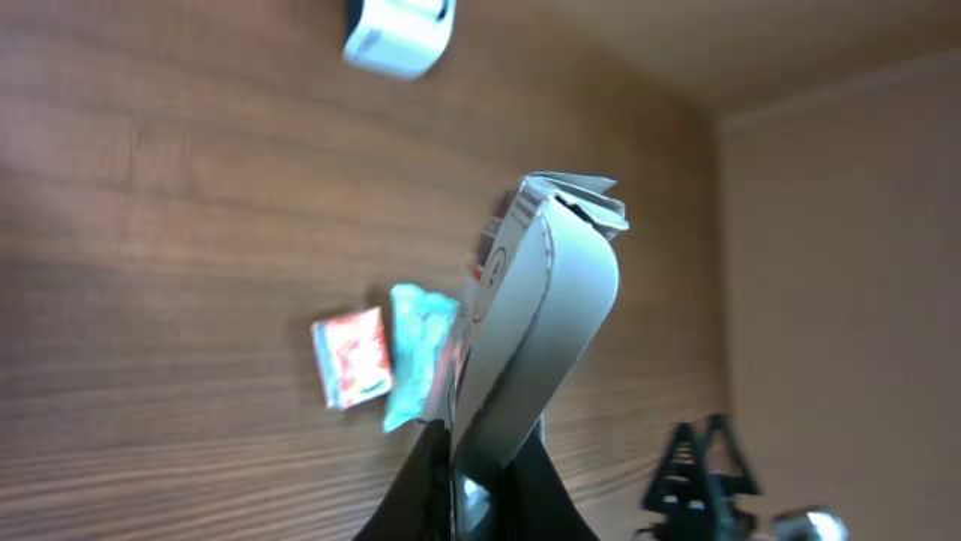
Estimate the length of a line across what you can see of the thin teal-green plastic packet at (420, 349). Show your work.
Physical size: about 11.8 cm
Endpoints: (417, 418), (424, 291)
Apparent size = sqrt((424 - 417)^2 + (418 - 291)^2) = 127 px
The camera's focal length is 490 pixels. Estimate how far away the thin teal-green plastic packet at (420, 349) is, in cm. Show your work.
Distance from the camera = focal length * physical size / apparent size = 490 * 11.8 / 127 = 45.5 cm
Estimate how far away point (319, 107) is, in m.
0.433
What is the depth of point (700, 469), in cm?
40.0
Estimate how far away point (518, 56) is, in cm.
61.5
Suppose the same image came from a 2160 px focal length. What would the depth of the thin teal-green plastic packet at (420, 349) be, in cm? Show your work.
Distance from the camera = focal length * physical size / apparent size = 2160 * 11.8 / 127 = 200.7 cm
